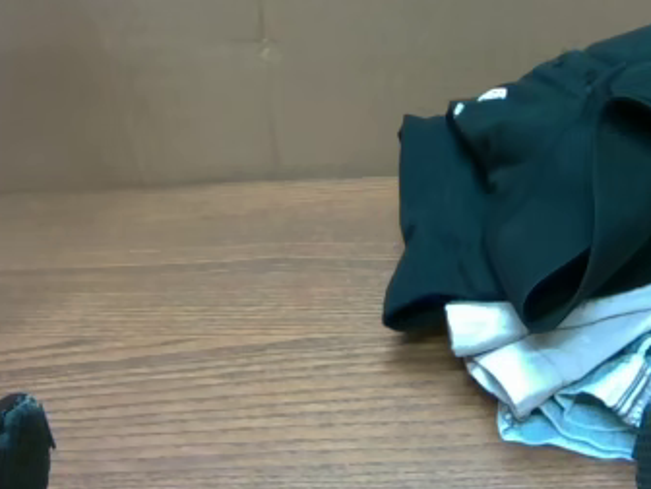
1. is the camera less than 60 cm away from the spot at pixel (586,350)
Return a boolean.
True
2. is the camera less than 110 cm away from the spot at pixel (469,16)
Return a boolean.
True
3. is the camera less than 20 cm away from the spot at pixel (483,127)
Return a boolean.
False
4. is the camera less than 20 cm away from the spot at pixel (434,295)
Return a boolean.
False
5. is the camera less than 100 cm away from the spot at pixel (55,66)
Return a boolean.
True
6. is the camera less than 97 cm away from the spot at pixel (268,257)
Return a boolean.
True
